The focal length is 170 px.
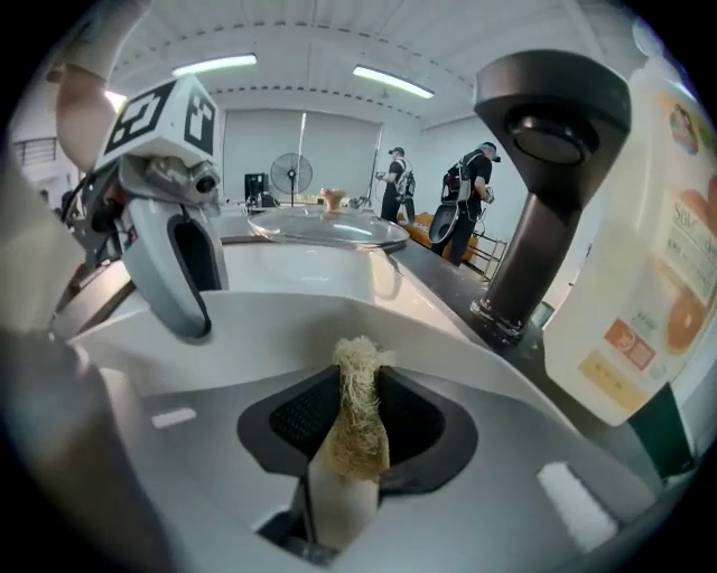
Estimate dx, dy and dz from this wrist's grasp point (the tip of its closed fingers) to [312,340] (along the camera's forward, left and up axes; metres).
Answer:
(0.025, 0.031, 0.006)

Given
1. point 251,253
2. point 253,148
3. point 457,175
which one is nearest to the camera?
point 251,253

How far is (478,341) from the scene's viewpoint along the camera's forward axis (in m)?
0.104

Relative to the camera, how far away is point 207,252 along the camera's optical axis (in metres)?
0.121

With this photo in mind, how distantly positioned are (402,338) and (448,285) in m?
0.088

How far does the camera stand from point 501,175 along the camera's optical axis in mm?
1731

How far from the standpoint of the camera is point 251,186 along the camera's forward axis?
281.2cm

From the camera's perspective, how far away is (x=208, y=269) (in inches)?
4.81

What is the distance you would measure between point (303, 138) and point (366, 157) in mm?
1551

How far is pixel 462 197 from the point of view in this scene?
1366 millimetres

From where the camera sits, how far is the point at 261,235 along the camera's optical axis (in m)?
0.236

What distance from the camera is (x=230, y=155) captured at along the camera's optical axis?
269.3 cm

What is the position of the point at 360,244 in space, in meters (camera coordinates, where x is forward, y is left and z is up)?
(0.242, -0.003, 0.057)

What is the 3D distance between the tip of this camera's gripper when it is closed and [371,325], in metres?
0.035

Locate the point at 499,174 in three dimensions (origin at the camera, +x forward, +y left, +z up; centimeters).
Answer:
(175.6, -202.6, 158.4)

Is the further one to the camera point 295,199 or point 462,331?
point 295,199

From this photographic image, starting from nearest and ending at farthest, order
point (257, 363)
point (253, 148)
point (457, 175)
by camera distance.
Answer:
point (257, 363)
point (457, 175)
point (253, 148)

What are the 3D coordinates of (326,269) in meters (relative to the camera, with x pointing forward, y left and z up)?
(0.267, 0.051, 0.023)

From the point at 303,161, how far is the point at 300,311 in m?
4.342

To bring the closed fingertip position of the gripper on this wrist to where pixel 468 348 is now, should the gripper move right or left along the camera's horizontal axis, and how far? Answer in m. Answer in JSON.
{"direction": "right", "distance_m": 0.078}

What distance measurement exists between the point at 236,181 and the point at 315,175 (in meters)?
1.850

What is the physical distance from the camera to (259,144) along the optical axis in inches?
109.69

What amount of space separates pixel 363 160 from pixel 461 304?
4558 millimetres

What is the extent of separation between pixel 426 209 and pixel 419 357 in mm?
3937

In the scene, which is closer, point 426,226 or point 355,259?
point 355,259

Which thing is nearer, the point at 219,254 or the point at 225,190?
the point at 219,254
